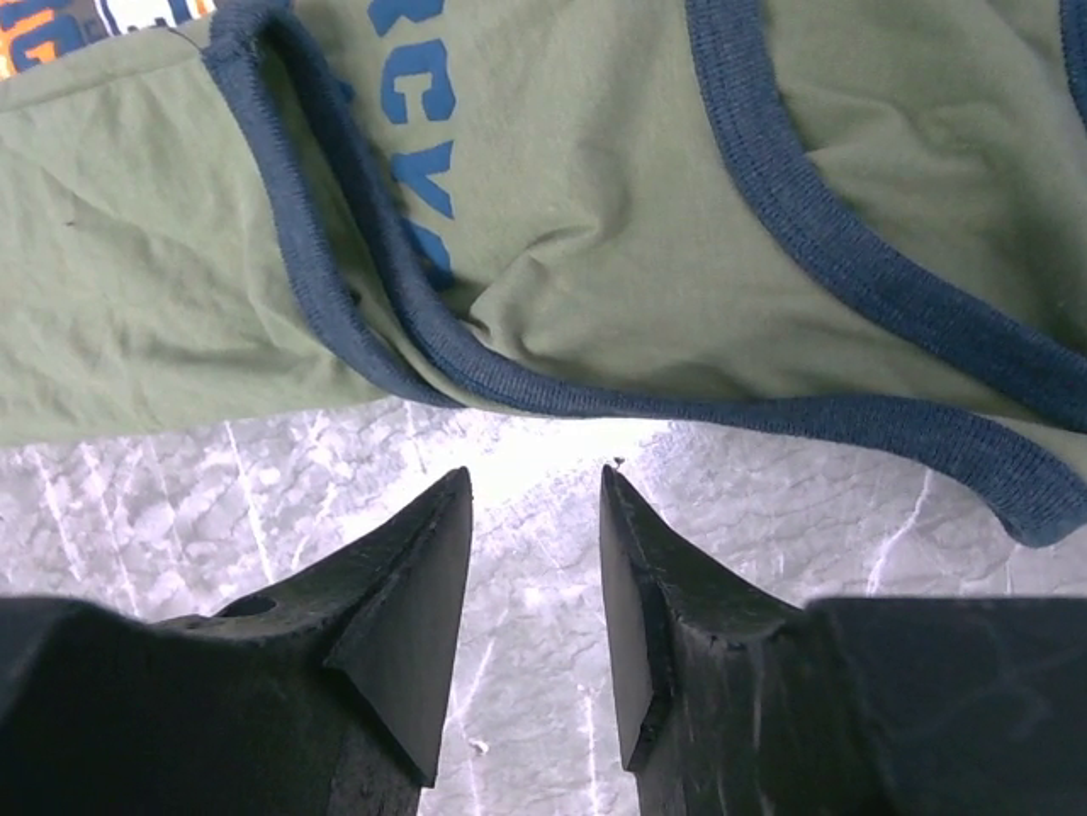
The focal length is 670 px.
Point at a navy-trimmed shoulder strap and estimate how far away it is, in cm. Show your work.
Location: (843, 255)
Edge pixels: (689, 34), (1028, 407)
Size in the image = sqrt((1028 - 689)^2 + (407 - 34)^2) = 504 px
Actual size ≈ 12.0 cm
Depth = focal length * actual size / size in the image = 670 * 12.0 / 504 = 16.0 cm
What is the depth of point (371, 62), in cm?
18.2
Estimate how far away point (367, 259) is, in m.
0.190
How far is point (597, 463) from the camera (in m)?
0.207
